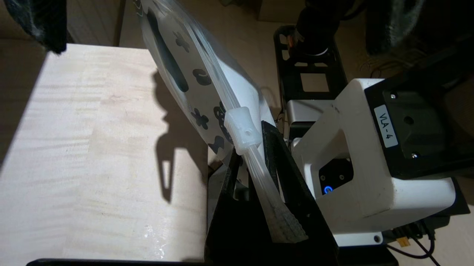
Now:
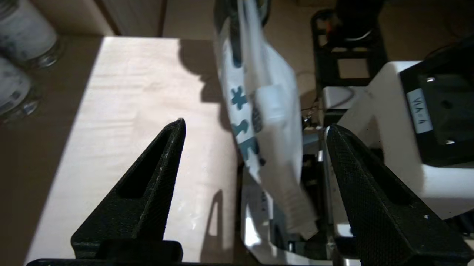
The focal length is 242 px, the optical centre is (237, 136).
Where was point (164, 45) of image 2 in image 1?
[124, 55]
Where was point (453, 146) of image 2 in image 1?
[417, 160]
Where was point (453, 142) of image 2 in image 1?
[416, 155]
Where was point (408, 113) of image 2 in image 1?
[376, 128]
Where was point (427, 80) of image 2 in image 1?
[391, 97]
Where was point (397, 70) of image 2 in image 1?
[362, 87]
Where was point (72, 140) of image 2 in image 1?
[10, 163]
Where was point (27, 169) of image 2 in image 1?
out of view
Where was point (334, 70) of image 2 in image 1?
[298, 84]
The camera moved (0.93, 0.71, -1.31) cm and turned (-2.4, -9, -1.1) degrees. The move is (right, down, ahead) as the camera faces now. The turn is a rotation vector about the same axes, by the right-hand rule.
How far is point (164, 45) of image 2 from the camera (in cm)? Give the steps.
In image 1: (124, 55)
Lens distortion: small
Corrected for the turn = (124, 55) rotated by (2.4, 9, 1.1) degrees = (168, 47)
Parallax in x = 168 - 164 = 4 px, too small to triangulate
Estimated depth ≈ 35.0 cm
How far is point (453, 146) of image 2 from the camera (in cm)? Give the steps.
In image 1: (417, 160)
Lens distortion: small
Corrected for the turn = (417, 160) rotated by (2.4, 9, 1.1) degrees = (483, 157)
Parallax in x = 483 - 453 = 30 px
Pixels from centre = 483 - 237 = 246 px
Depth = (focal length · move right - pixels from centre · move ahead) / parallax = (242 · 0.93 - 246 · (-1.31)) / 30 = (225.06 - (-322.26)) / 30 = 547.32 / 30 = 18.2 cm
